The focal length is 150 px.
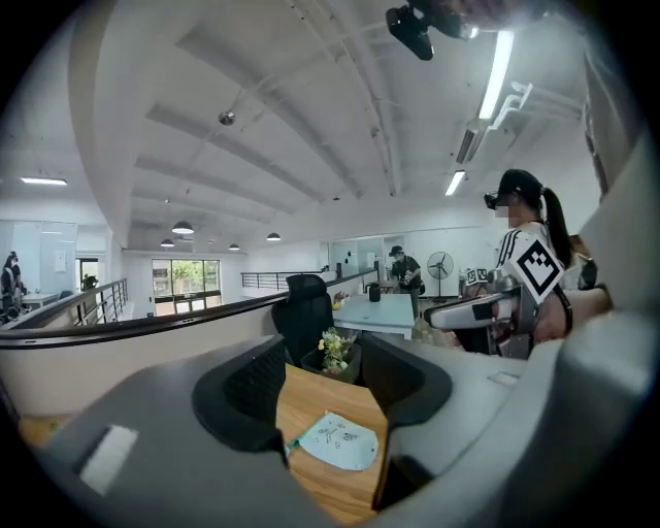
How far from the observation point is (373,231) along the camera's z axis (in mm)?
5137

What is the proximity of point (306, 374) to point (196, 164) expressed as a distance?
4.592 m

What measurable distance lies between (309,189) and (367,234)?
99.14 inches

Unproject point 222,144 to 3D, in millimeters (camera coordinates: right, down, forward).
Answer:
(-2070, -2332, 2342)

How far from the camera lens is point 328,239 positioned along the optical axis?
19.156ft

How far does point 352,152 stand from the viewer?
3.031 meters

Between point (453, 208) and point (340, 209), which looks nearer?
point (453, 208)

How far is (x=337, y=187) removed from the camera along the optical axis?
482.1cm

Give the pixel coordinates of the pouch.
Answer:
(335,442)

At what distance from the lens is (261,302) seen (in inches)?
34.22

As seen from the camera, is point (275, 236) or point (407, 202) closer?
point (407, 202)

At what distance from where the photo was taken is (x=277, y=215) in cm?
669.5

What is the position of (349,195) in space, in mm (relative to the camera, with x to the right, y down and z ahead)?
(871, -2417, 5448)

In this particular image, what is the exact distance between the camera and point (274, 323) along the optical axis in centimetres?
80.1

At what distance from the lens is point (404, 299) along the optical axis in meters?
1.736

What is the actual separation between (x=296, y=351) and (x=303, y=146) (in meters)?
3.669

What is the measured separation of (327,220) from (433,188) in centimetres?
389.0

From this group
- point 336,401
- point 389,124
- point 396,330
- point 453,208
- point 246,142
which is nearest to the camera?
point 336,401
